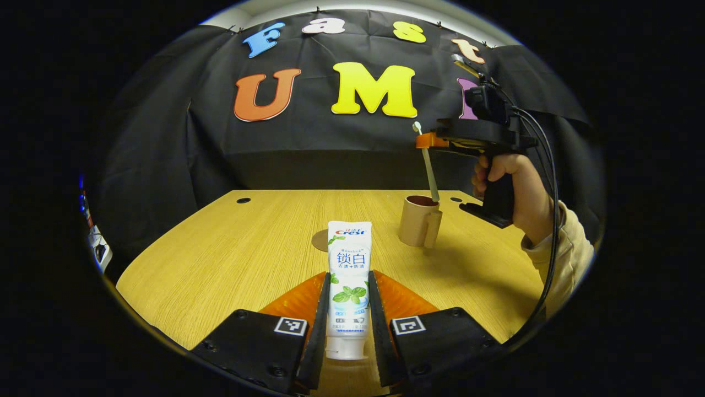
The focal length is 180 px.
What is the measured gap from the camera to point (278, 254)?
0.277 metres

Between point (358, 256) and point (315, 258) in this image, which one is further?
point (315, 258)

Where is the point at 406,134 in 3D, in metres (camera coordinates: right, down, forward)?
(0.222, -0.309, 0.628)

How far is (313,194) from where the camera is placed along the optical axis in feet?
1.989

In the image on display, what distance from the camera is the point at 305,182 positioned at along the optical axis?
651mm

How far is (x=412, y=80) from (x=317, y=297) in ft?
2.734

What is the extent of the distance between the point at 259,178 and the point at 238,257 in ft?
1.485

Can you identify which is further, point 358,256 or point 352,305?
point 358,256

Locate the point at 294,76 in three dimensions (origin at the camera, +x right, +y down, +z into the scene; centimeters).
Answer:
(-22.1, -56.4, 49.5)

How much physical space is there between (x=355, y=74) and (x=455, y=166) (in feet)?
2.006

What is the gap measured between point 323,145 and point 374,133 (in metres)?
0.197

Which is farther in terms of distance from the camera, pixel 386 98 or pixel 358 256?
pixel 386 98

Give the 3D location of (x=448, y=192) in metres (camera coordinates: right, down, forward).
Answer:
(0.441, -0.054, 0.709)

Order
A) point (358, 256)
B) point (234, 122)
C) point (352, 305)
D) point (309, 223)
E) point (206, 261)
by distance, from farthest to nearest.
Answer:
point (234, 122)
point (309, 223)
point (206, 261)
point (358, 256)
point (352, 305)

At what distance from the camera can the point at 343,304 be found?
0.109 m

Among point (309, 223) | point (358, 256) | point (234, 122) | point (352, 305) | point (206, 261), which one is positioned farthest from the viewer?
point (234, 122)

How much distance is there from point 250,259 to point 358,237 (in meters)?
0.223

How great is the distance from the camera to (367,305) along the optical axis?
4.26 inches

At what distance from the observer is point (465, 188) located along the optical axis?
70.6 cm

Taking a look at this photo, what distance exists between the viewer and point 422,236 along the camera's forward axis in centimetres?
30.2

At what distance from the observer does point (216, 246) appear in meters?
0.267

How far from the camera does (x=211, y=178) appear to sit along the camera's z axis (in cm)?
56.6

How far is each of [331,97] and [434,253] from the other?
25.82 inches
